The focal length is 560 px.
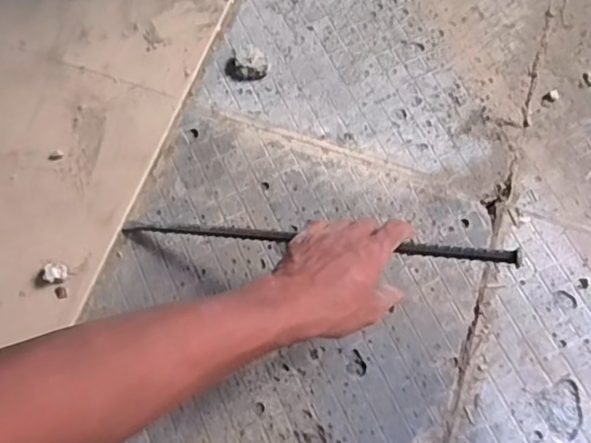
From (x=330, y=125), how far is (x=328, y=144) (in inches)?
1.03

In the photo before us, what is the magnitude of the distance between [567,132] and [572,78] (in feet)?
0.249

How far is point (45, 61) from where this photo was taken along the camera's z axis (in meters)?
0.677

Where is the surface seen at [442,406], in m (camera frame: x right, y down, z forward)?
(0.146, 0.183, 0.554)

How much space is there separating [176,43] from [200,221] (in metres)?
0.231

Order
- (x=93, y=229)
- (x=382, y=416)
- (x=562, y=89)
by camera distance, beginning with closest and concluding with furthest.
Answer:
(x=382, y=416)
(x=93, y=229)
(x=562, y=89)

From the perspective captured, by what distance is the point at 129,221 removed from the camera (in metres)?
0.613

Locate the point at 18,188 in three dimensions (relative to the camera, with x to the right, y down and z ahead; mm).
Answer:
(-308, -37, 621)

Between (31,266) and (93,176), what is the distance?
0.118 metres

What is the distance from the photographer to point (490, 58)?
691 mm

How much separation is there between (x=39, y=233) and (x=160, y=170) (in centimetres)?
14.5

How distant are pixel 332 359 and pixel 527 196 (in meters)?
0.285

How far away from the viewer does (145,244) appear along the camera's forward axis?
608mm

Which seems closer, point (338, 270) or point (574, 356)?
point (338, 270)

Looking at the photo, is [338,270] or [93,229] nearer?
[338,270]

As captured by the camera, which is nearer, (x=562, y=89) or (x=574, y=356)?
(x=574, y=356)

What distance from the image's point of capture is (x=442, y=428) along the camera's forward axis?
547mm

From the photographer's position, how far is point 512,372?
1.847 feet

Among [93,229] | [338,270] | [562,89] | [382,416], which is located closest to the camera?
[338,270]

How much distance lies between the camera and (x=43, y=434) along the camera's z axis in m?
0.229

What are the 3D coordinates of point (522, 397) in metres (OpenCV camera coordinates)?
(0.225, 0.175, 0.556)

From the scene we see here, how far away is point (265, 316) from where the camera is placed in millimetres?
358

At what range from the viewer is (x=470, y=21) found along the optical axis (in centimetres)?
70.9
